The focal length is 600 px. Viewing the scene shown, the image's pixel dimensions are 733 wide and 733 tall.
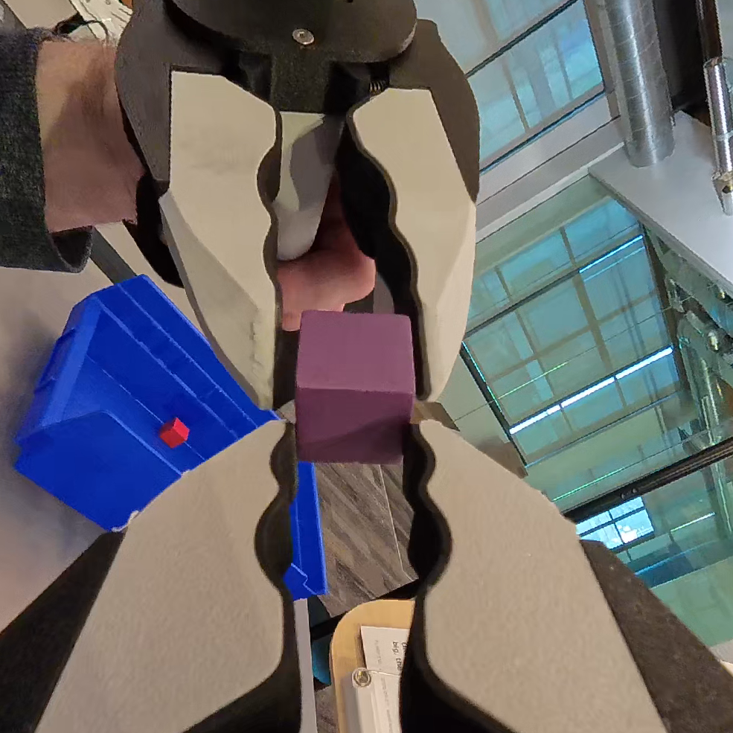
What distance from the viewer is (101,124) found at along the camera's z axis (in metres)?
0.249

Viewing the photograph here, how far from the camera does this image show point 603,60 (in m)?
5.077

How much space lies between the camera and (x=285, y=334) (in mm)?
143

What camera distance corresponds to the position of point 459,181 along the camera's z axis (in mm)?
171

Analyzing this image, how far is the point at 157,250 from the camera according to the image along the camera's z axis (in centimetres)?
17.8

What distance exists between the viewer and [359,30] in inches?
7.49

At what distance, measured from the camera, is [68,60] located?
24.8cm

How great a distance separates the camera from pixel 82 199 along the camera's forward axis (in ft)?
0.864

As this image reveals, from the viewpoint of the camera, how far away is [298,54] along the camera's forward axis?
182 millimetres
